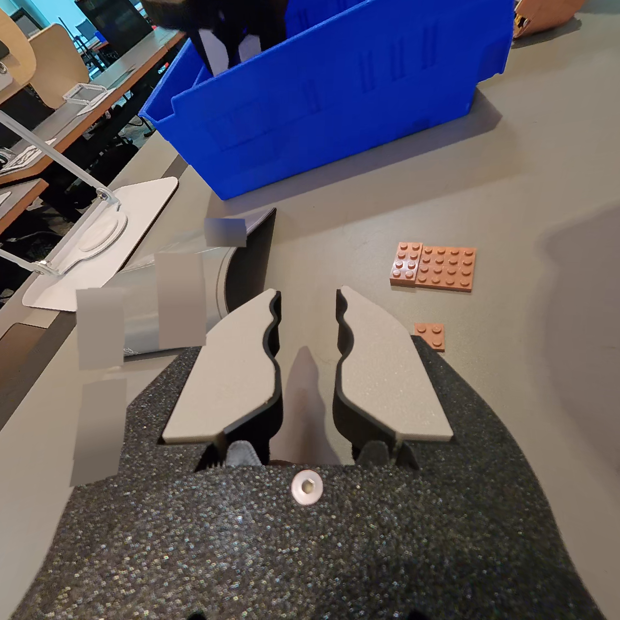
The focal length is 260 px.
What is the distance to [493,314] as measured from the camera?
5.84 inches

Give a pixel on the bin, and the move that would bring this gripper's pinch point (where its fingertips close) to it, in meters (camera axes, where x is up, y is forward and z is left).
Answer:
(319, 110), offset (0.163, 0.081, -0.009)

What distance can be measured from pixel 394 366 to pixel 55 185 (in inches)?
84.46

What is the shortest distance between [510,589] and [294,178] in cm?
30.8

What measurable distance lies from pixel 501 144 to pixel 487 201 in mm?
65

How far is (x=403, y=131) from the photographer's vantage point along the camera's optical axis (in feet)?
0.81

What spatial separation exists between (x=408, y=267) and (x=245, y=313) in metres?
0.12

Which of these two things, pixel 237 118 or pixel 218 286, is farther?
pixel 237 118

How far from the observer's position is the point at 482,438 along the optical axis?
62 millimetres

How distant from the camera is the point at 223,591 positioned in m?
0.04

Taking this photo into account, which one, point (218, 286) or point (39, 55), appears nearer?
point (218, 286)

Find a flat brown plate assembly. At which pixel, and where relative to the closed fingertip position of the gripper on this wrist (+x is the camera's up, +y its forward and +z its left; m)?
(436, 268), offset (0.017, 0.024, -0.082)

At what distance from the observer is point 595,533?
0.323 ft

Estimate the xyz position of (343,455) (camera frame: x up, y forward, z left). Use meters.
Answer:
(-0.077, 0.138, -0.018)

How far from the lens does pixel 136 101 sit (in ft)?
5.18

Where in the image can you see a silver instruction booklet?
[187, 285]

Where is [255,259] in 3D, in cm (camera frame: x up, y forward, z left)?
(4.6, 23.8, 5.0)

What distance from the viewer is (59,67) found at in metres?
1.31

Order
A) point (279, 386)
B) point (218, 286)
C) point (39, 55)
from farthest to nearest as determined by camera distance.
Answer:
point (39, 55)
point (218, 286)
point (279, 386)

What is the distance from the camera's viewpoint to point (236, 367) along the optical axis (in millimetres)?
81
